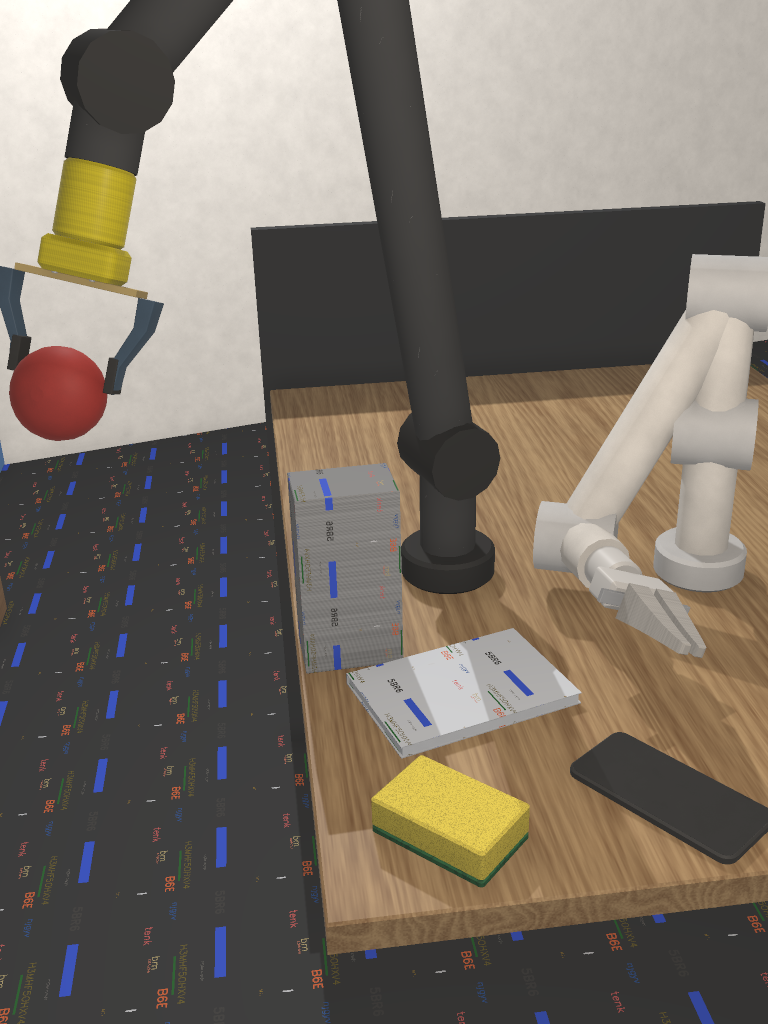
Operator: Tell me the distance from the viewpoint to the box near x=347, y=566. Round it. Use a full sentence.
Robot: The distance between the camera and the box near x=347, y=566 comes out to 97 cm.
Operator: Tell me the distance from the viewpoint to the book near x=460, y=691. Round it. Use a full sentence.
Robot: The distance between the camera and the book near x=460, y=691 comes out to 96 cm.
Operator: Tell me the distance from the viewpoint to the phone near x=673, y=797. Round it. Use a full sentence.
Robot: The distance between the camera and the phone near x=673, y=797 comes out to 84 cm.
